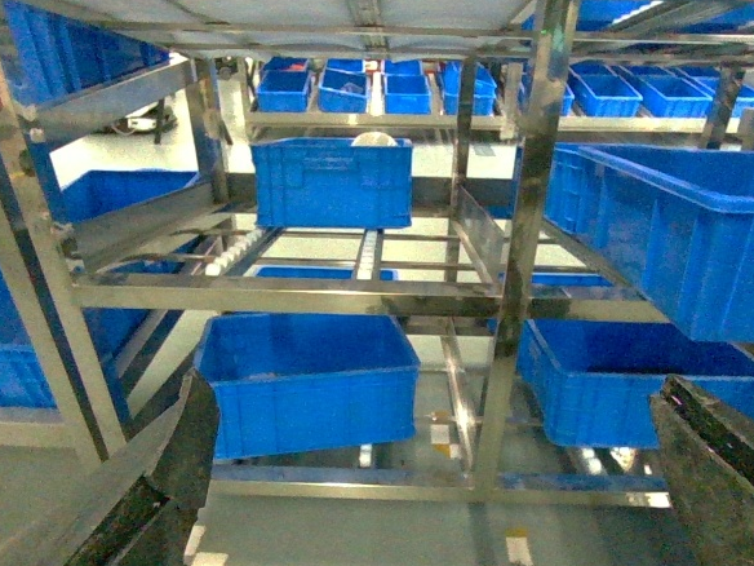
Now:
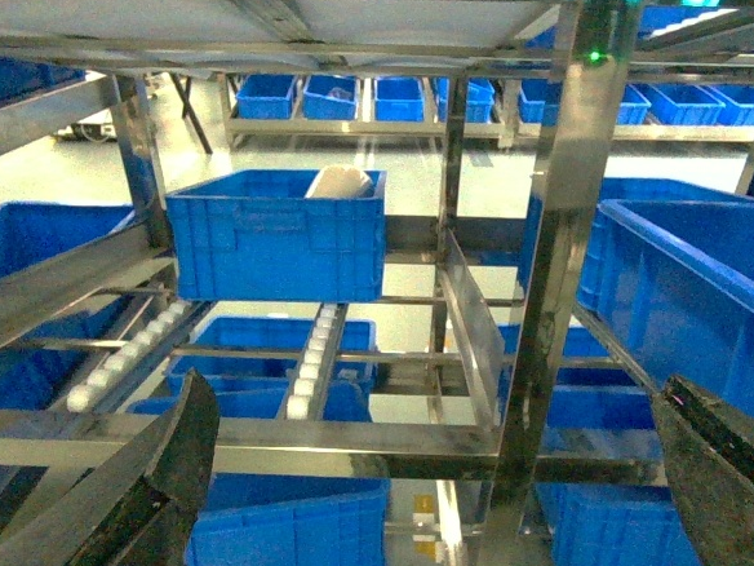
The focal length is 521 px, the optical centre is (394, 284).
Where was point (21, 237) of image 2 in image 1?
[100, 198]
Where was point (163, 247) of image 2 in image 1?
[223, 203]
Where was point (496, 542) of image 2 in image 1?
[501, 374]
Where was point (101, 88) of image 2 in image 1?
[184, 70]
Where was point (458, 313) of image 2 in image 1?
[469, 243]
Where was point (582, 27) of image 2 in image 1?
[548, 9]
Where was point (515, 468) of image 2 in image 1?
[514, 306]
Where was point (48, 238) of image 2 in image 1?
[124, 199]
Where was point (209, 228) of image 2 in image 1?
[283, 169]
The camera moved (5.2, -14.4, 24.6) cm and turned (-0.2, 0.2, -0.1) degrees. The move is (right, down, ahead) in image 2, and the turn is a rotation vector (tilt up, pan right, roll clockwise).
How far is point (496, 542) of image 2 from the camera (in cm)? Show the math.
Match in image 1: (501, 374)
Lens distortion: small
With the camera's turn undone = (501, 374) rotated by (0.2, -0.2, 0.1) degrees = (499, 372)
Disparity in y = 372 - 542 = -170 px
Pixels from centre = 372 - 284 = 88 px
Depth = (focal length · move down - pixels from centre · move ahead) / disparity = (521 · (-14.4) - 88 · 24.6) / (-170) = (-7502.4 - 2164.8) / (-170) = -9667.2 / (-170) = 56.9 cm
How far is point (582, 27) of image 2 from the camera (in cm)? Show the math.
Match in image 1: (548, 9)
Lens distortion: small
With the camera's turn undone = (548, 9) rotated by (0.2, -0.2, 0.1) degrees = (547, 7)
Disparity in x = 547 - 582 = -35 px
Pixels from centre = 547 - 394 = 153 px
Depth = (focal length · move right - pixels from centre · move ahead) / disparity = (521 · 5.2 - 153 · 24.6) / (-35) = (2709.2 - 3763.8) / (-35) = -1054.6 / (-35) = 30.1 cm
